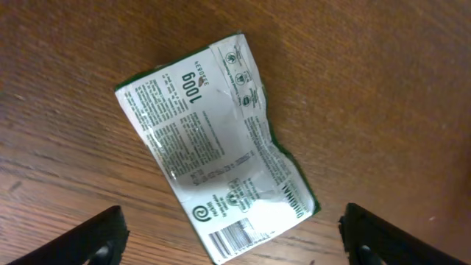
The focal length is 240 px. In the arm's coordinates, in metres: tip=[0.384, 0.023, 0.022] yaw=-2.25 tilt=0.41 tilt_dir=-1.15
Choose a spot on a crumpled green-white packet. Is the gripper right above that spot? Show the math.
Crumpled green-white packet: at (213, 147)
Spot straight below the gripper: (233, 215)
Gap right in the picture: about -0.008 m
Gap up in the picture: about 0.028 m
Picture right, in the arm's axes = (cos(yaw), sin(yaw)) = (cos(-2.25), sin(-2.25)) = (-0.628, -0.778)
Picture up, in the arm's axes = (-sin(yaw), cos(yaw)) = (0.778, -0.628)
Move = gap right * picture right + gap up * picture up = -0.008 * (-0.628, -0.778) + 0.028 * (0.778, -0.628) = (0.027, -0.011) m
Target = tip + move = (0.384, 0.023) + (0.027, -0.011) = (0.411, 0.012) m
Distance to move = sqrt(0.027^2 + (-0.011)^2) = 0.029 m
Lined up (within 0.02 m)? 0.029 >= 0.02, so no
